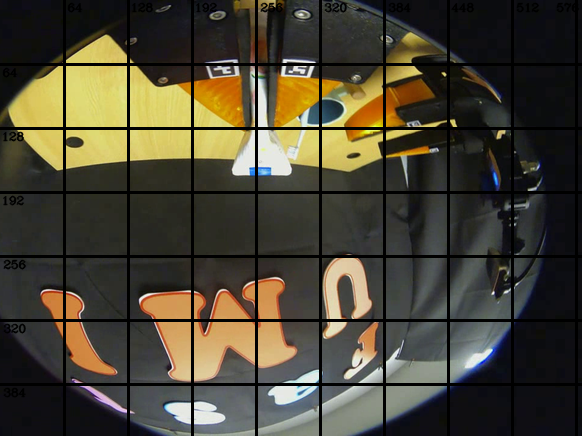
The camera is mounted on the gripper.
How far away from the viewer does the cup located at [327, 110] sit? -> From the viewpoint of this photo, the cup located at [327, 110] is 244 mm away.
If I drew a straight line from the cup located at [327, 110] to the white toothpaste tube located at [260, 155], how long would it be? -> Measured point to point, the cup located at [327, 110] and the white toothpaste tube located at [260, 155] are 177 mm apart.
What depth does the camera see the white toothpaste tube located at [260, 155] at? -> The estimated depth of the white toothpaste tube located at [260, 155] from the camera is 147 mm.
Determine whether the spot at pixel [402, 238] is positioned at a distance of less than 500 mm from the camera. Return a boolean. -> false
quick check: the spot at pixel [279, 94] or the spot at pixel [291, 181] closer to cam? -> Between the spot at pixel [291, 181] and the spot at pixel [279, 94], the nearer to the camera turns out to be the spot at pixel [279, 94].
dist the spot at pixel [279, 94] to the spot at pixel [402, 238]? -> The direct distance between the spot at pixel [279, 94] and the spot at pixel [402, 238] works out to 962 mm.
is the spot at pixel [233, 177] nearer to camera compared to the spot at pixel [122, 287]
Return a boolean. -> false
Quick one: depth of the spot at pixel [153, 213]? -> The spot at pixel [153, 213] has a depth from the camera of 345 mm.
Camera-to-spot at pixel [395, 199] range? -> In camera coordinates, the spot at pixel [395, 199] has a depth of 866 mm.
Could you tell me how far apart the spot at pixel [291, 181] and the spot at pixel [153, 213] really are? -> The spot at pixel [153, 213] lies at a distance from the spot at pixel [291, 181] of about 404 mm.
